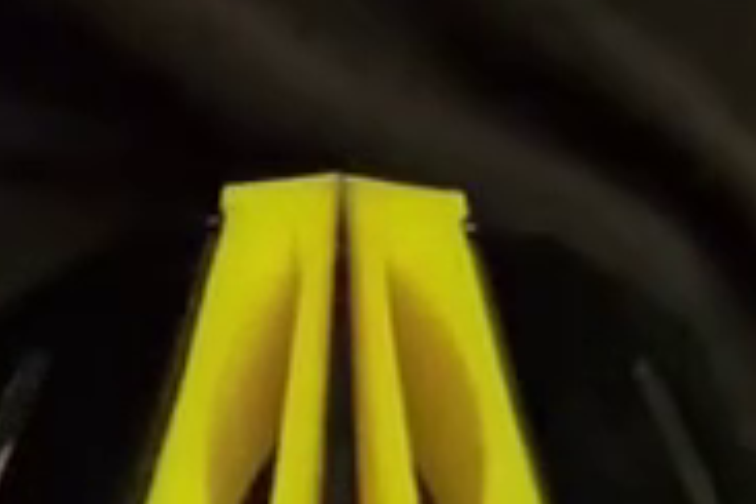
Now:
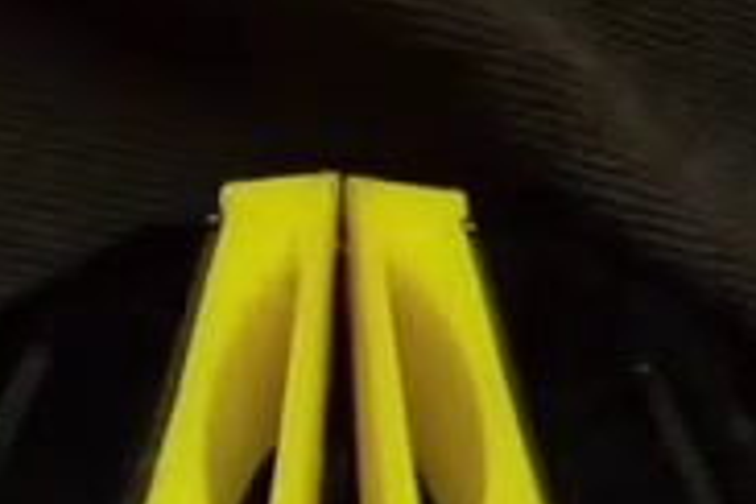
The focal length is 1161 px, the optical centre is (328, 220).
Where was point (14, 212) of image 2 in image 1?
out of view
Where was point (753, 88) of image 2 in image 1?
out of view
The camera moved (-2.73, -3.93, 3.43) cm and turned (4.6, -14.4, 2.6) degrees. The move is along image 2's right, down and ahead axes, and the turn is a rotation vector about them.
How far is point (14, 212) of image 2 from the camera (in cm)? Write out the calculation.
Match in image 1: out of view, so can't triangulate
Depth ≈ 14.6 cm
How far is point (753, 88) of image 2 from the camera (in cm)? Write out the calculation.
Match in image 1: out of view, so can't triangulate
Depth ≈ 15.5 cm
